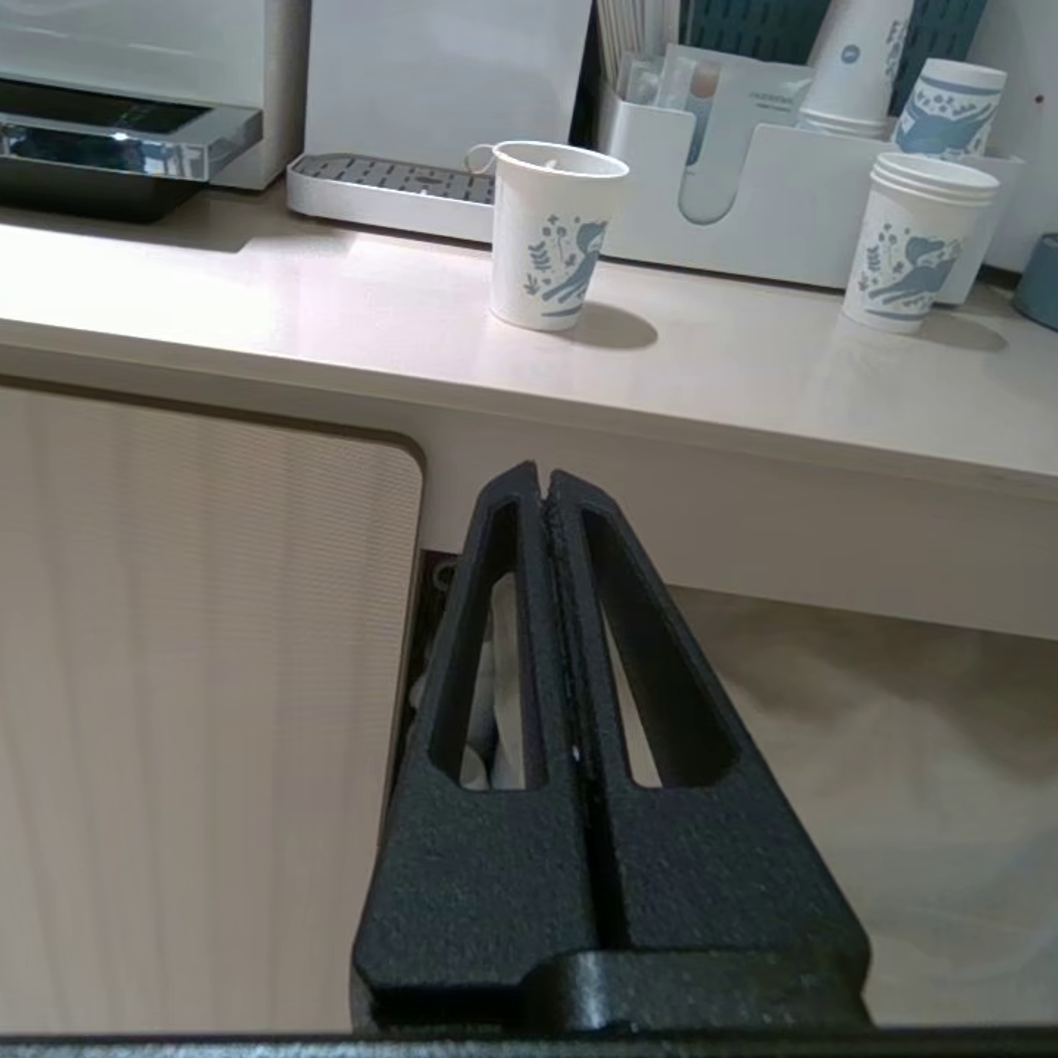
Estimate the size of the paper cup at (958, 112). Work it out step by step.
True size ≈ 5.6 cm
Edge pixels: (908, 97), (991, 123)
Size in pixels = √((991 - 908)² + (123 - 97)²) = 87 px
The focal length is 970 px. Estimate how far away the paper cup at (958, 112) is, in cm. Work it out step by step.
Depth = focal length × true size / size in pixels = 970 × 5.6 / 87 = 62.4 cm
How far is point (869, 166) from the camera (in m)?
0.630
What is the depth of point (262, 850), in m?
0.665
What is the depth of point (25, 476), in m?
0.504
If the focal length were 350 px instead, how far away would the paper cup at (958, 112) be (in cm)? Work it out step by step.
Depth = focal length × true size / size in pixels = 350 × 5.6 / 87 = 22.5 cm
